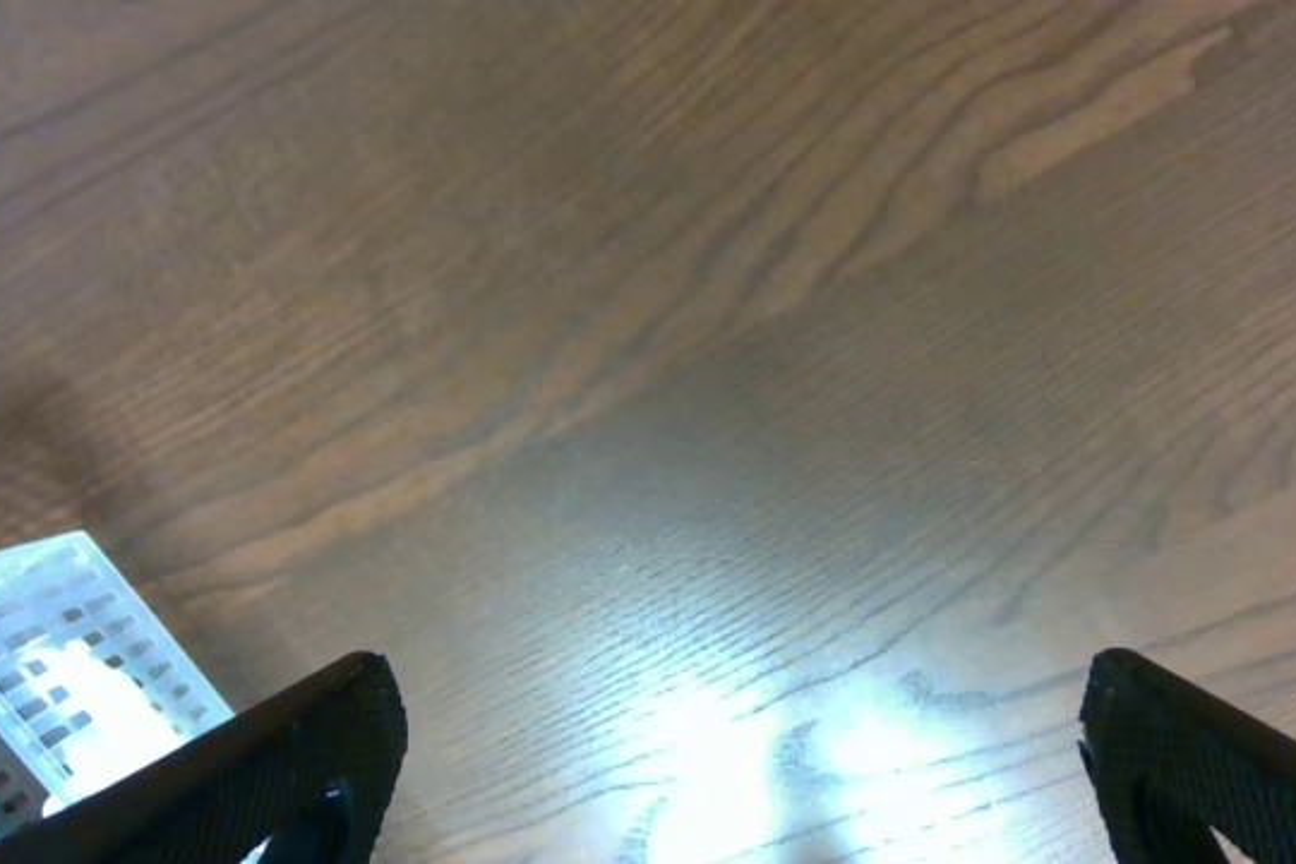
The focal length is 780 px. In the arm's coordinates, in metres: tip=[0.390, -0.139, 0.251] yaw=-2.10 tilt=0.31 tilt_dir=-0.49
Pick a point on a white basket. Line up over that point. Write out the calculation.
White basket: at (92, 697)
Spot straight below the gripper: (737, 434)
Error right in the picture ~ -0.269 m
Error up in the picture ~ -0.108 m
Picture right, in the arm's axes = (cos(yaw), sin(yaw)) = (cos(-2.10), sin(-2.10)) = (-0.505, -0.863)
Picture up, in the arm's axes = (-sin(yaw), cos(yaw)) = (0.863, -0.505)
Move = error right * picture right + error up * picture up = -0.269 * (-0.505, -0.863) + (-0.108) * (0.863, -0.505) = (0.043, 0.287) m
Target = tip + move = (0.390, -0.139) + (0.043, 0.287) = (0.433, 0.148) m
Distance to move = sqrt(0.043**2 + 0.287**2) = 0.290 m
Lined up already (within 0.02 m)? 0.290 >= 0.02, so no
